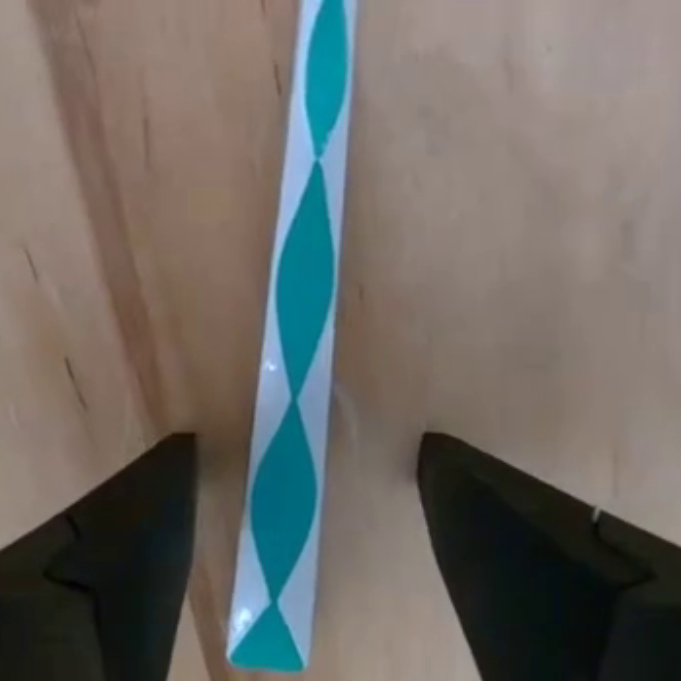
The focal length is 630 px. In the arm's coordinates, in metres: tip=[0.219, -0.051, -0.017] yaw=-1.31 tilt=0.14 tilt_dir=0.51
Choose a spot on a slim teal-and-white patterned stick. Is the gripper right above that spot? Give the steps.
Slim teal-and-white patterned stick: pixel (278, 553)
Going straight down, the gripper lands at: (313, 467)
Offset right in the image ≈ -0.006 m
Offset up in the image ≈ -0.011 m
Image right, in the arm's axes = (cos(yaw), sin(yaw)) = (cos(-1.31), sin(-1.31)) = (0.258, -0.966)
Image up, in the arm's axes = (-sin(yaw), cos(yaw)) = (0.966, 0.258)
Move = offset right × image right + offset up × image up = -0.006 × (0.258, -0.966) + (-0.011) × (0.966, 0.258) = (-0.012, 0.003) m
Goal = tip + move = (0.219, -0.051) + (-0.012, 0.003) = (0.207, -0.048) m
Distance to move = √((-0.012)² + 0.003²) = 0.012 m
Lined up (within 0.02 m)? 0.012 < 0.02, so yes
